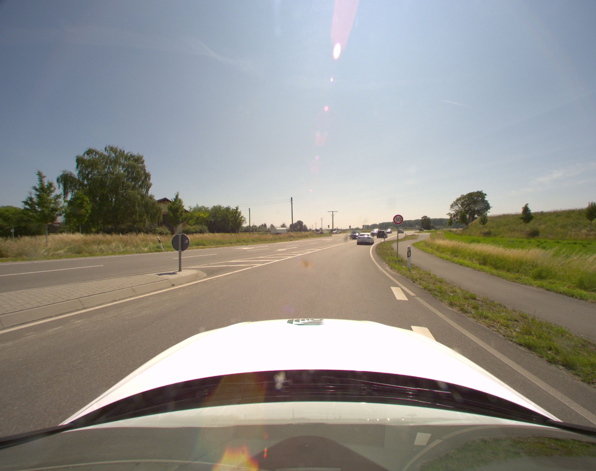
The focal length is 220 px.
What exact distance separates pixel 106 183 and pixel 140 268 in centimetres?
3705

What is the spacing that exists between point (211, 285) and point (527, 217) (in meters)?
61.8

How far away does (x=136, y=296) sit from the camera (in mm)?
5200

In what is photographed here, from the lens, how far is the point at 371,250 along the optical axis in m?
19.3

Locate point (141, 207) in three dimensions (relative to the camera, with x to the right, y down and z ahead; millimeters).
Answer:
(-29085, -4698, 40273)

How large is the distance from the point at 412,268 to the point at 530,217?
5404 cm

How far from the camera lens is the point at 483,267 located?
37.1 feet

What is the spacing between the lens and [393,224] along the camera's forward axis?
14.0m

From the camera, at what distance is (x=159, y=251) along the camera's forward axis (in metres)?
16.4

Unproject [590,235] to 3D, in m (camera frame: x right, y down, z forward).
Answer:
(45.05, 0.21, 34.88)

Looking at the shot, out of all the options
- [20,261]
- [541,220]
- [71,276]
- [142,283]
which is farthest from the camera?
[541,220]

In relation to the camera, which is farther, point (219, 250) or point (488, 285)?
point (219, 250)

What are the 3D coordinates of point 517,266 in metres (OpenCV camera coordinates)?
(10.00, 1.46, 10.35)

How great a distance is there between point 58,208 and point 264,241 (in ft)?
65.1

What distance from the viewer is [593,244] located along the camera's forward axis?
28204 mm

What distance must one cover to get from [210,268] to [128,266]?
360 centimetres

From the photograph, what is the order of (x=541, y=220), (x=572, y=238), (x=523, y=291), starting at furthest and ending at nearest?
(x=541, y=220)
(x=572, y=238)
(x=523, y=291)

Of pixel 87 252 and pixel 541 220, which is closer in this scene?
pixel 87 252

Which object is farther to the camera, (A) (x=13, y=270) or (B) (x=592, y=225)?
(B) (x=592, y=225)

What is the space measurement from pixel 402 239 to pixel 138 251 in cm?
4109

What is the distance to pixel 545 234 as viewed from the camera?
1622 inches

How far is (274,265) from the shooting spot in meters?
10.0

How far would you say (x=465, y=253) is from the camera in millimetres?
15750
